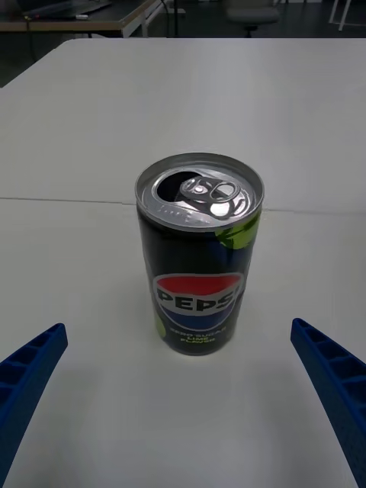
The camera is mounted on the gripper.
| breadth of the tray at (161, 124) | not visible |
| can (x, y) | (200, 252) |
